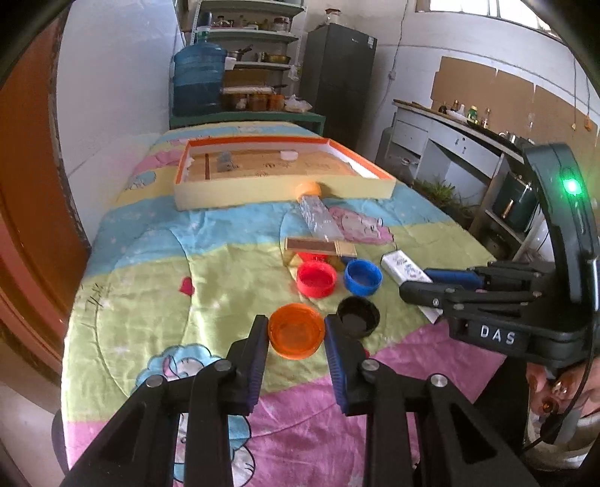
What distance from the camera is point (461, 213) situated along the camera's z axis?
1063 mm

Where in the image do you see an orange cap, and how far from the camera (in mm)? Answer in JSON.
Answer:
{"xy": [296, 330], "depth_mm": 121}

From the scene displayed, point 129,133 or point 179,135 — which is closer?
point 129,133

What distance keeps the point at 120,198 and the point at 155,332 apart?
0.239 meters

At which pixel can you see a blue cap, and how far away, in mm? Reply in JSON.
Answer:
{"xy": [363, 276], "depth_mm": 185}

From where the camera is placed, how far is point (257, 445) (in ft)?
0.288

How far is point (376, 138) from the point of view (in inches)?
82.06

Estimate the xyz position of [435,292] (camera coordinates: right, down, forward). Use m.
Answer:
(0.094, 0.021, 0.136)

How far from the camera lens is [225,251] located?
0.191 metres

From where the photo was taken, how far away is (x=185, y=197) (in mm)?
220

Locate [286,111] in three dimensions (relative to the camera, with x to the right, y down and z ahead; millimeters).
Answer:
(-58, -816, 1059)

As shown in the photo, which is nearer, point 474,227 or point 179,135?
point 179,135

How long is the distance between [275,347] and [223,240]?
119 millimetres

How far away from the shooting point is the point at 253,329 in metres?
0.106

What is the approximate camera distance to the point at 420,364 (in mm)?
132

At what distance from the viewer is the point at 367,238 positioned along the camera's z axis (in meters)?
0.236

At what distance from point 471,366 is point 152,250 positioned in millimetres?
287

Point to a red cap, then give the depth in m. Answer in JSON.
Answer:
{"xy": [316, 278], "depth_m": 0.179}

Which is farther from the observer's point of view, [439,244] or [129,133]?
[129,133]

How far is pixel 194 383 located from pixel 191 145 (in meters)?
0.432

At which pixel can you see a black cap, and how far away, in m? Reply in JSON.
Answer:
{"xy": [357, 317], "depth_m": 0.156}
